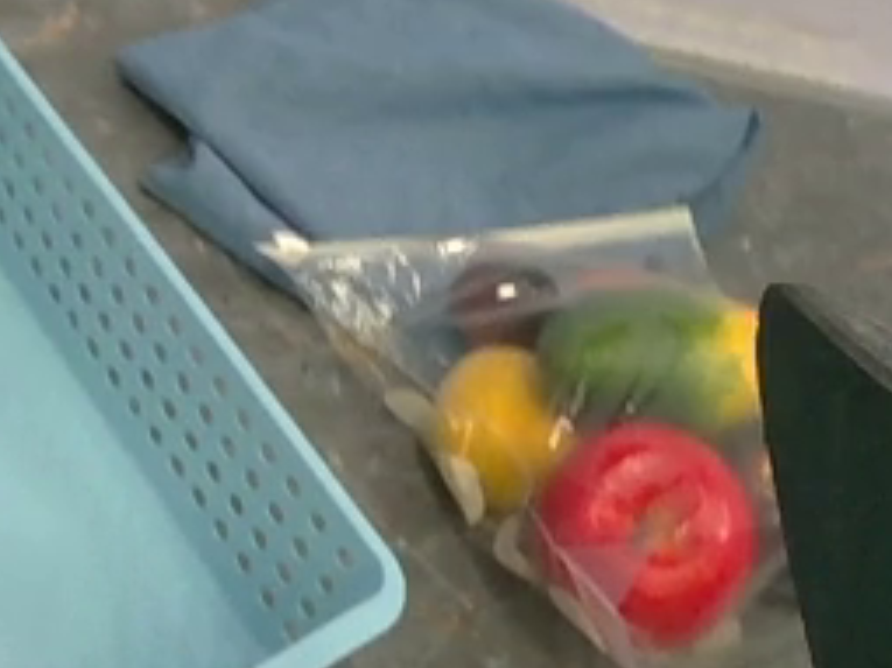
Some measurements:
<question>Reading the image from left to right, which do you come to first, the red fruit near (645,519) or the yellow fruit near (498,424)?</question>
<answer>the yellow fruit</answer>
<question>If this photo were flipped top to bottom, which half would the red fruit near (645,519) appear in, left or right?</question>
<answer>right</answer>
